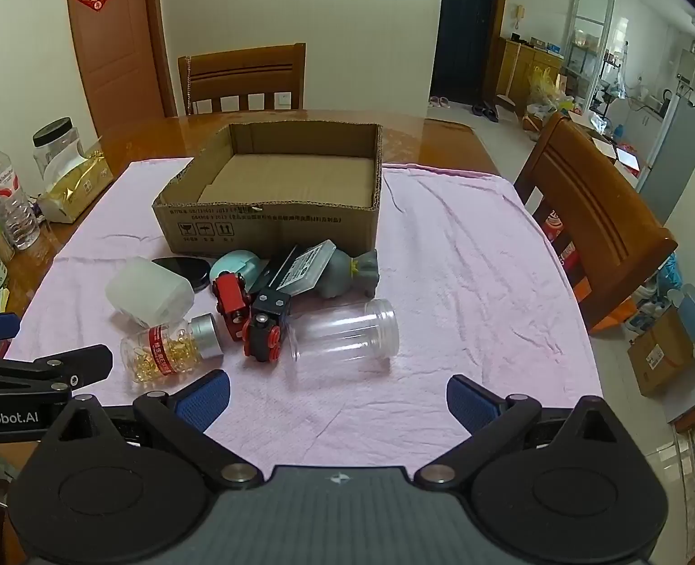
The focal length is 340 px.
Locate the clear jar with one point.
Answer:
(344, 337)

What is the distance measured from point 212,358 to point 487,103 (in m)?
4.029

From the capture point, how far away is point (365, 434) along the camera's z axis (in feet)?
0.850

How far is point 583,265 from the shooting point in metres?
0.448

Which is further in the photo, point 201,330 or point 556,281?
point 556,281

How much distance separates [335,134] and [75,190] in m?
0.460

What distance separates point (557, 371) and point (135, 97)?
2.387 meters

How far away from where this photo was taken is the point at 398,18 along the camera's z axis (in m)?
1.571

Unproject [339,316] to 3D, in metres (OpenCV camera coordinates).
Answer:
(-0.008, 0.032, 0.325)

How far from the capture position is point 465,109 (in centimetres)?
304.4

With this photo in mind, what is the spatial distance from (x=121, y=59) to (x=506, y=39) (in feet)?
11.728

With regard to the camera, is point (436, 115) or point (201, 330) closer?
point (201, 330)

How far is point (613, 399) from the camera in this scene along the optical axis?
3.393ft

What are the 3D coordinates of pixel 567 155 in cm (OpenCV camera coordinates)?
(41.3, -24.3, 50.4)

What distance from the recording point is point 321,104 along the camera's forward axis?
6.771ft

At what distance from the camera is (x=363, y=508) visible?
0.046 m

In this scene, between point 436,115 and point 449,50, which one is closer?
point 436,115

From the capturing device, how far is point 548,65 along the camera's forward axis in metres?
2.658
